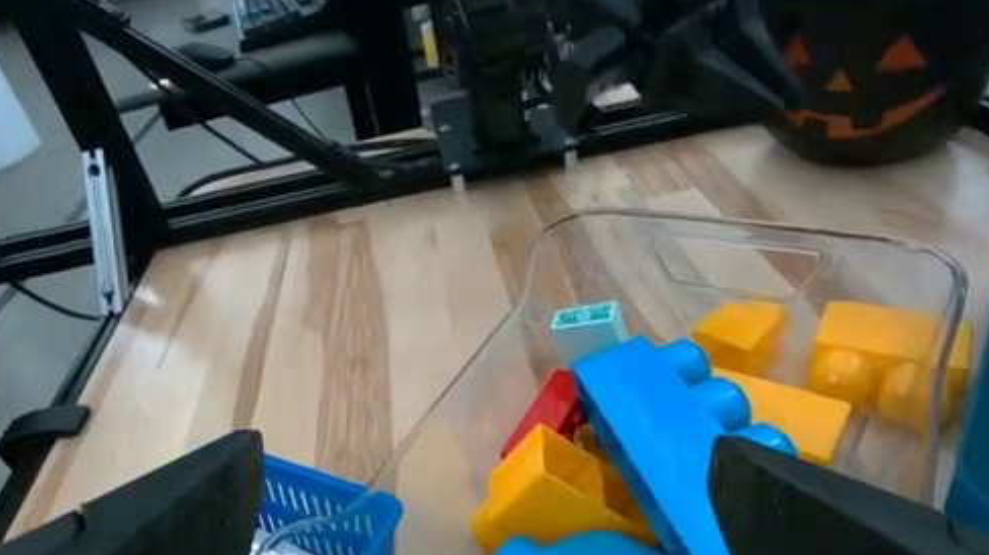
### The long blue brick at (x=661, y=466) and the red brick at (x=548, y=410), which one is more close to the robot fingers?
The long blue brick.

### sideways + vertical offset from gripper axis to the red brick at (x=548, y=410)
Right: 4.8 cm, down: 8.5 cm.

